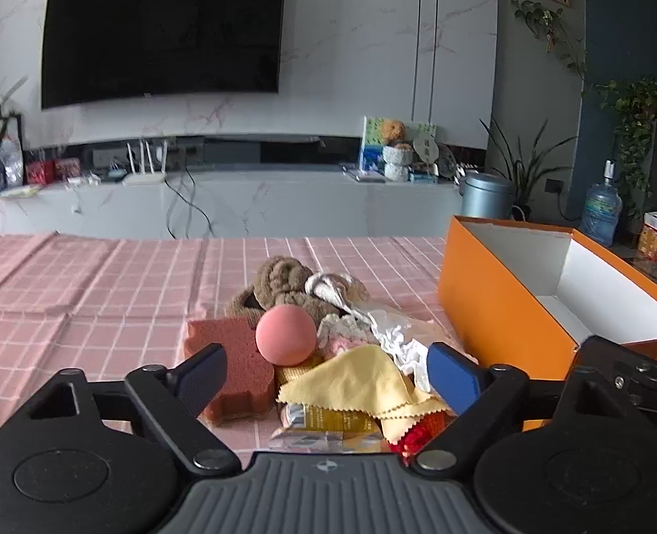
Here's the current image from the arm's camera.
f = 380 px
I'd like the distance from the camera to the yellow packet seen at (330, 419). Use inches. Roughly 10.3 inches.
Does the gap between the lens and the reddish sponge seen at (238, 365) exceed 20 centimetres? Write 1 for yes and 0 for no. 1
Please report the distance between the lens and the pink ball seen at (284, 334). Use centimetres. Close to 30.5 centimetres.
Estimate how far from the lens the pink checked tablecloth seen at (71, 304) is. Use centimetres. Its depth is about 42.4 centimetres.
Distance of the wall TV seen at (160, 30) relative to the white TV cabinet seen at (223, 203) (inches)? That's roughly 34.2 inches.
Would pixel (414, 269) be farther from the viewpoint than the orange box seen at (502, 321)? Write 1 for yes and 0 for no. 1
